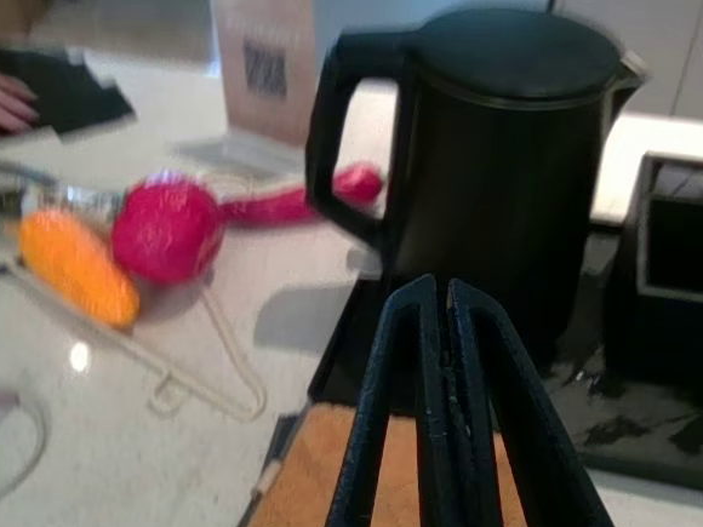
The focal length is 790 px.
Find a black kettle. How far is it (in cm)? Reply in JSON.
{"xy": [515, 81], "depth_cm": 41.8}
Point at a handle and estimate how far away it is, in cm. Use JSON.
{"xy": [365, 57], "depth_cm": 44.7}
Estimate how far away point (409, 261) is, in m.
0.51
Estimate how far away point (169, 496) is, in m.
0.45
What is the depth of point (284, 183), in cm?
67.9
